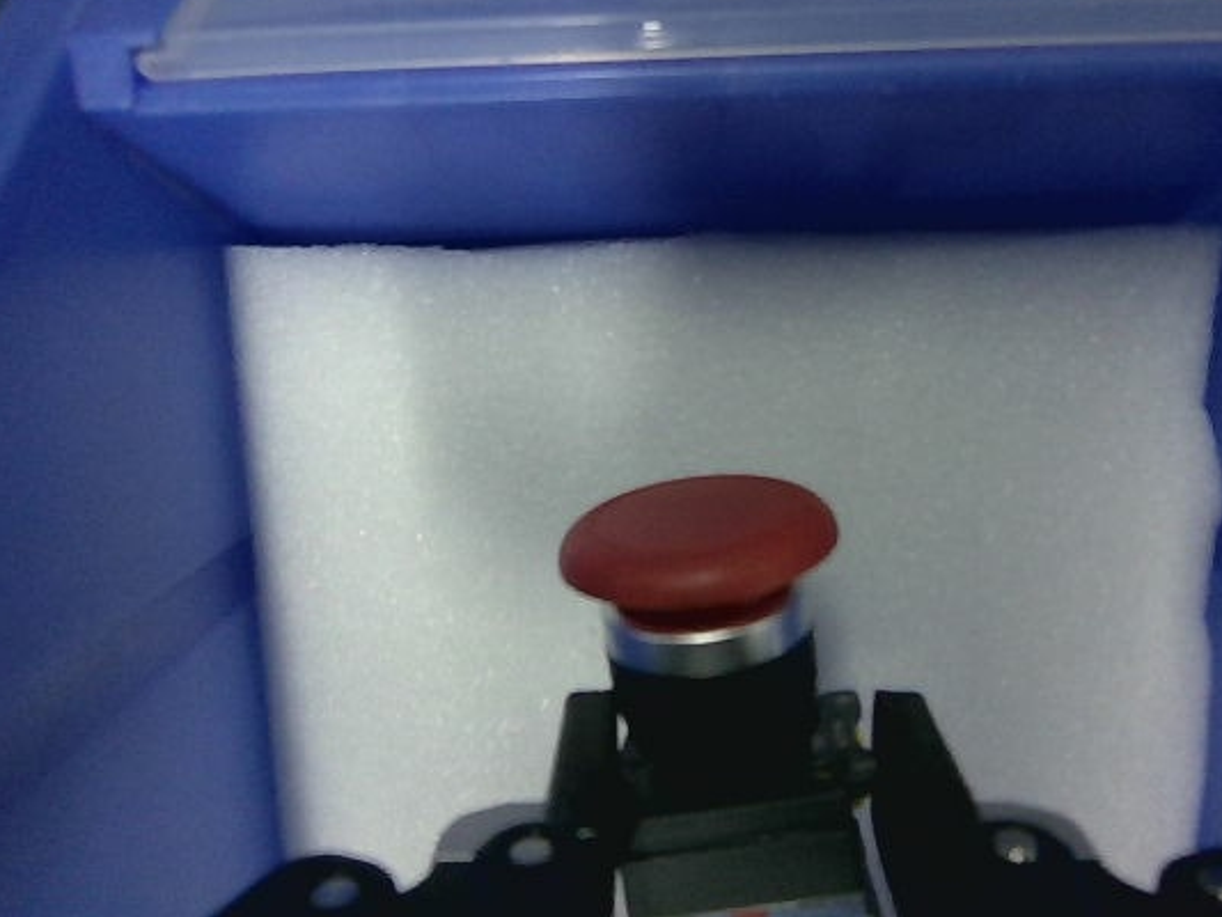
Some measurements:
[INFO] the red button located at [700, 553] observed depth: 14.8 centimetres
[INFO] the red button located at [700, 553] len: 4.0 centimetres
